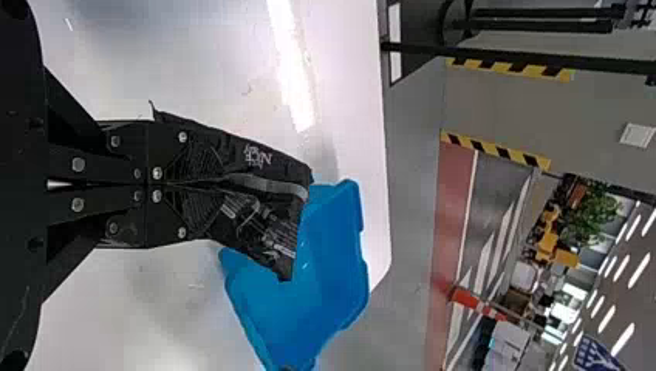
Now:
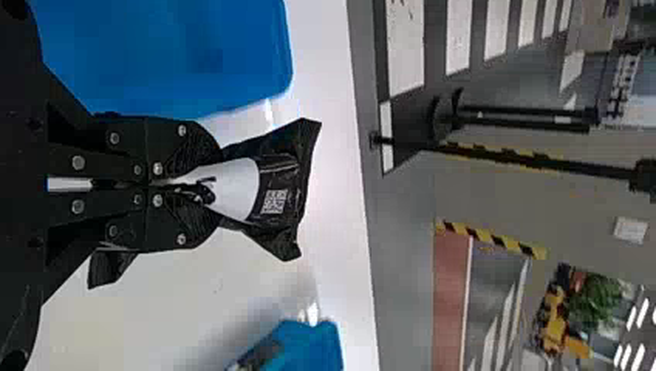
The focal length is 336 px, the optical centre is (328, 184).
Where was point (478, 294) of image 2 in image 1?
[479, 209]
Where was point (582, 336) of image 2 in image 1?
[572, 249]
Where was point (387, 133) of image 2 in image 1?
[395, 38]
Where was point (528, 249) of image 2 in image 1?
[532, 160]
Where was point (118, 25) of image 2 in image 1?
out of view
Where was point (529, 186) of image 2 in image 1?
[541, 94]
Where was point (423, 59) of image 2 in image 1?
out of view
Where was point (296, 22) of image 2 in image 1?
out of view
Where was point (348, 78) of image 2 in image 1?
out of view
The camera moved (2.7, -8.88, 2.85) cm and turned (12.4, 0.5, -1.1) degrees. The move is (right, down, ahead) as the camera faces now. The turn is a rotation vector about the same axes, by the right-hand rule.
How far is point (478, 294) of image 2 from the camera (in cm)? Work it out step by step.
Match in image 1: (479, 209)
Lens distortion: small
With the camera's turn undone = (479, 209) rotated by (-12.4, -0.5, 1.1) degrees = (480, 287)
Parallax in y = 287 - 294 = -7 px, too small to triangulate
Estimated depth ≈ 408.6 cm
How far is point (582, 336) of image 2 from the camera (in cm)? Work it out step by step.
Match in image 1: (572, 249)
Lens distortion: small
With the camera's turn undone = (572, 249) rotated by (-12.4, -0.5, 1.1) degrees = (582, 333)
Parallax in y = 333 - 336 = -3 px, too small to triangulate
Estimated depth ≈ 826.1 cm
